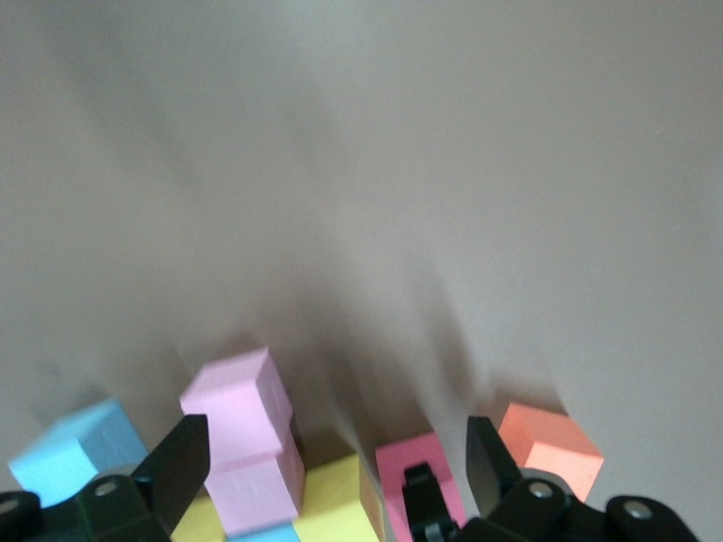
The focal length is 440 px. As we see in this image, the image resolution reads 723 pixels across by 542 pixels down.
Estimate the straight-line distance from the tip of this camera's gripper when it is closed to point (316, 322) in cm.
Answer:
21.4

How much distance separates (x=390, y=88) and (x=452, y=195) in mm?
95

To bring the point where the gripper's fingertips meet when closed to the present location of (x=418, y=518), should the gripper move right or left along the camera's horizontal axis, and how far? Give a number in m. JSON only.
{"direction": "right", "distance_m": 0.046}

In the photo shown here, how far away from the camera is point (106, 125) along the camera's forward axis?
330 millimetres

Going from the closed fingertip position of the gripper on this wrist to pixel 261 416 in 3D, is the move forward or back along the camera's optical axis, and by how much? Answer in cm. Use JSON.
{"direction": "forward", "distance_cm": 16.6}

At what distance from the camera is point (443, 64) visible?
1.075ft

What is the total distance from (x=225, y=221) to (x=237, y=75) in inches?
4.37

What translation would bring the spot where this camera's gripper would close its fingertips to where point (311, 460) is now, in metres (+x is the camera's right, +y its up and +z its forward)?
(-0.040, -0.110, 0.244)

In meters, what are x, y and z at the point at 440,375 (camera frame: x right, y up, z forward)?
(0.067, -0.089, 0.391)

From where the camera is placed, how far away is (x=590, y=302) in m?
0.379

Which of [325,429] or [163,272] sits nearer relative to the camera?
[163,272]

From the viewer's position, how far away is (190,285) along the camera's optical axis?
363 mm

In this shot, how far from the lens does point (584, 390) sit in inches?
15.74

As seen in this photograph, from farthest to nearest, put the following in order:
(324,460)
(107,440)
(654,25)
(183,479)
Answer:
(324,460)
(107,440)
(654,25)
(183,479)

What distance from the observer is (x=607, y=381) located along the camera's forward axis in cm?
39.8

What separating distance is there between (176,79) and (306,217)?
0.139 meters

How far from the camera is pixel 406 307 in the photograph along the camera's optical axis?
374 millimetres

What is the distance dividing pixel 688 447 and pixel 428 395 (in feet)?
0.863

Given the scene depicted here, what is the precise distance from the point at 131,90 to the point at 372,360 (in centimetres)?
28.6

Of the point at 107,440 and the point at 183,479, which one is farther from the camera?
the point at 107,440

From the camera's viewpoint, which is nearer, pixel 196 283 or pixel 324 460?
pixel 196 283

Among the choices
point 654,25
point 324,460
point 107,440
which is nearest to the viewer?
point 654,25

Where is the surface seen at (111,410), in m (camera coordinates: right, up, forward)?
(-0.220, -0.117, 0.376)

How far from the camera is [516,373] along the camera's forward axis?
1.289 feet

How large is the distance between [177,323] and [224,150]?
150mm

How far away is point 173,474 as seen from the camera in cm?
12.4

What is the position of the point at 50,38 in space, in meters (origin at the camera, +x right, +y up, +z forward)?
(-0.227, 0.171, 0.314)
